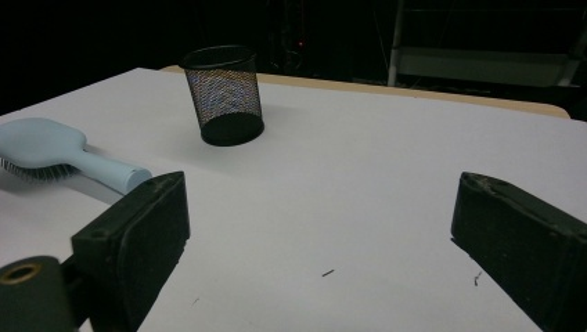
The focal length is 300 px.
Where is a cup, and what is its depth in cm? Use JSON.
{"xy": [219, 65], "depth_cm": 30.9}
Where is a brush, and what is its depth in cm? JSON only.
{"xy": [43, 155], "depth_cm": 30.0}
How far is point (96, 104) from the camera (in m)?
0.511
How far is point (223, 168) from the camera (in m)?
0.328
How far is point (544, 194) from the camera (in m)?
0.260
